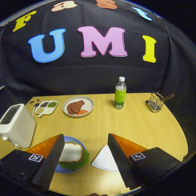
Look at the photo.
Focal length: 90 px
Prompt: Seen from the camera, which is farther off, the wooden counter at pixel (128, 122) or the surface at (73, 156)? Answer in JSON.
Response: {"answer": "wooden counter at pixel (128, 122)"}

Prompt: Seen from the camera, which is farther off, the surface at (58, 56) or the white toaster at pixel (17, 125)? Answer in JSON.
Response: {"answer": "surface at (58, 56)"}

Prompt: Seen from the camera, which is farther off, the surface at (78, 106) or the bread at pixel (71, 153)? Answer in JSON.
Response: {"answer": "surface at (78, 106)"}

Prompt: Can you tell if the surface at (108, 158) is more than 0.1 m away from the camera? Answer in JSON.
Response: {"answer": true}

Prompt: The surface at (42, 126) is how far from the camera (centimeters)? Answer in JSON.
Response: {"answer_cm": 39.8}

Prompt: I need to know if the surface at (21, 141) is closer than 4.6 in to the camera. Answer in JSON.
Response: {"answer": false}

